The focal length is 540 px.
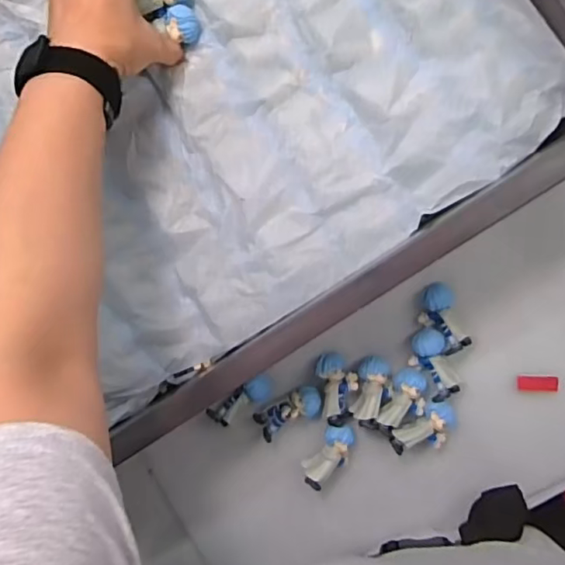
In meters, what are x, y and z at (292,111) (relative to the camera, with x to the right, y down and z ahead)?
(0.009, -0.139, 0.437)

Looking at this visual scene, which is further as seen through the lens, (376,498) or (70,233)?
(376,498)

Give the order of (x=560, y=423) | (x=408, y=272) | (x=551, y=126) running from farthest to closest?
(x=560, y=423) > (x=551, y=126) > (x=408, y=272)

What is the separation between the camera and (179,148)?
446 mm

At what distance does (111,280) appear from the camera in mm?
454

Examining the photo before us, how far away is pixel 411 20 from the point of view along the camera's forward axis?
419mm

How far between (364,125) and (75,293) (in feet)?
0.86

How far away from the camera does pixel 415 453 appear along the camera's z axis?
499 millimetres

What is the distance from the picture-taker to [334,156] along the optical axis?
428mm

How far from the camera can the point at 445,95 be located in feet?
1.37

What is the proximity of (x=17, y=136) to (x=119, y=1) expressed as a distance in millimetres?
126

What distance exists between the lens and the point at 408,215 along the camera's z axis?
43.1cm

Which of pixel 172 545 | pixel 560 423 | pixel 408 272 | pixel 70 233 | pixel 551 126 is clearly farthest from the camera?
pixel 172 545

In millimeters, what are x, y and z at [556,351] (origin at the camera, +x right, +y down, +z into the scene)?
(246, 62, 485)

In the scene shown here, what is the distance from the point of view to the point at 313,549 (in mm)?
516

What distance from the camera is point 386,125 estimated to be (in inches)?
16.67

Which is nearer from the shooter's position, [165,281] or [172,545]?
[165,281]

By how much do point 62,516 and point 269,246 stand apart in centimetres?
25.4

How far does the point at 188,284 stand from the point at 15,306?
19.2cm

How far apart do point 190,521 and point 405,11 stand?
19.66 inches

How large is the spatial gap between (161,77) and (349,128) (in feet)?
0.53

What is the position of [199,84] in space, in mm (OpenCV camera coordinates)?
(-68, -162, 440)
